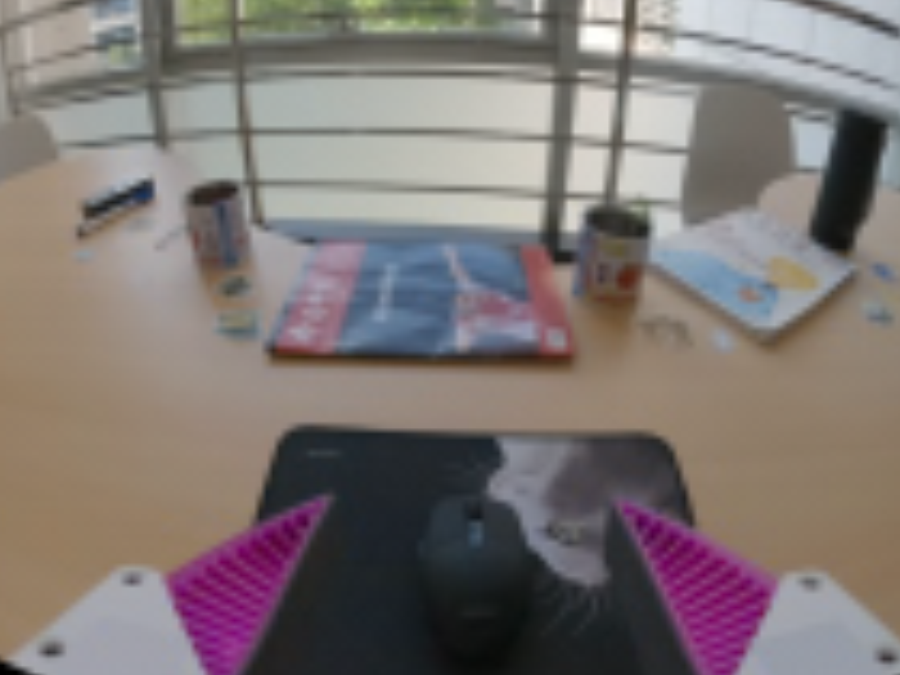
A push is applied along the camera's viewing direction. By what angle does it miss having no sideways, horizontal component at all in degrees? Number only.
52

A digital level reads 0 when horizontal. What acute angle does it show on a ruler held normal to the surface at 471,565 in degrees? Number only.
79

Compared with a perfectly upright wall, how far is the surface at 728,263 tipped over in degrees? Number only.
89

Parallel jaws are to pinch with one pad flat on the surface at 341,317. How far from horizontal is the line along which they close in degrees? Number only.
88

